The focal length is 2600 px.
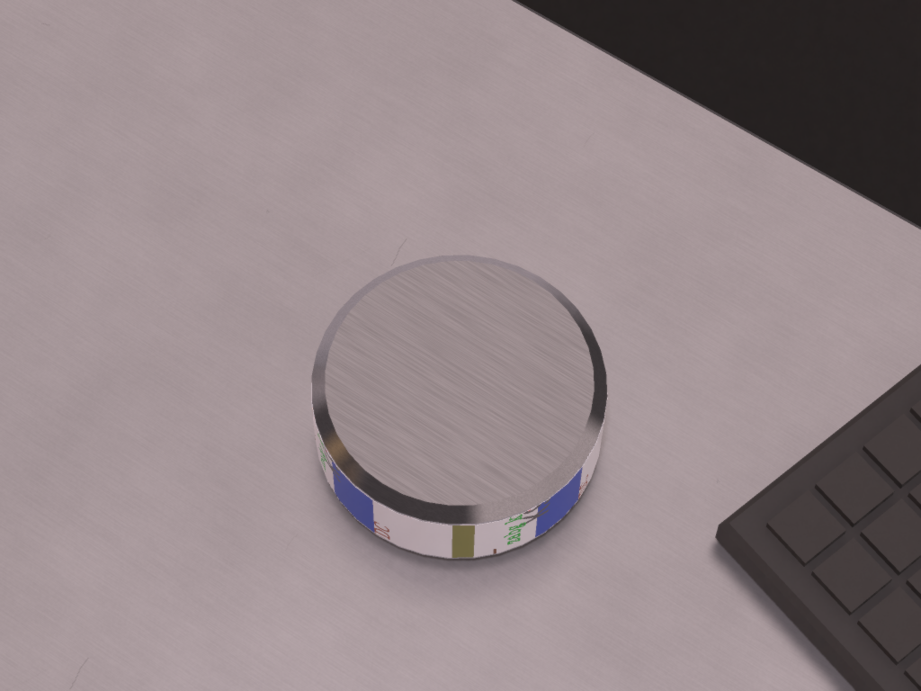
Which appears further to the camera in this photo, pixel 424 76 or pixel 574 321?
pixel 424 76

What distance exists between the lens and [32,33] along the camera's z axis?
83.1 centimetres

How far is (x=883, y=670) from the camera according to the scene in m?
0.73

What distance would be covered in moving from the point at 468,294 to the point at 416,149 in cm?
7.8

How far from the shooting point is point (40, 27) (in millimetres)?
832

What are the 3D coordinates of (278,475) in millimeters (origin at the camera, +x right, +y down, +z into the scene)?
(-54, 38, 766)

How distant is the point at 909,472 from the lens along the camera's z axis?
0.75 metres

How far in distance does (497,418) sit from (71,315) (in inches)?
5.58

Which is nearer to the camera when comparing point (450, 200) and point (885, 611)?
point (885, 611)

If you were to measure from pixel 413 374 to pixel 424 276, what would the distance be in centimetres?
3.2

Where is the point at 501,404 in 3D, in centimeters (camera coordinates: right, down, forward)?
(1.2, 1.7, 73.8)

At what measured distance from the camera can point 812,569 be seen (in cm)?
74.0

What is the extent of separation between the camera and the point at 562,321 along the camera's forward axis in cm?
75.0

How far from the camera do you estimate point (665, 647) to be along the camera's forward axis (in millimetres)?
744

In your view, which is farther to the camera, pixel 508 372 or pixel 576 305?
pixel 576 305

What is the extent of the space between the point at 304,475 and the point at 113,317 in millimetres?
79

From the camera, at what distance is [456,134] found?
0.82 m
